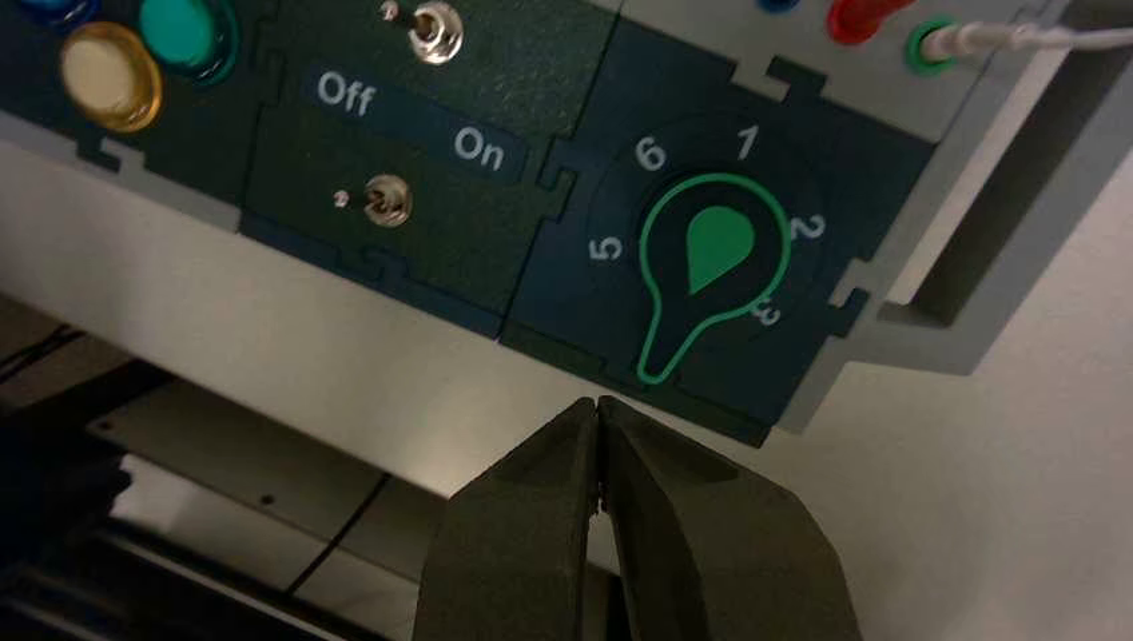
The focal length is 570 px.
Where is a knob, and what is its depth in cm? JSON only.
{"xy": [714, 261], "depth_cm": 16.1}
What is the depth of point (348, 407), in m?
0.321
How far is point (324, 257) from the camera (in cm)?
20.0
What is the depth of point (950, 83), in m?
0.158
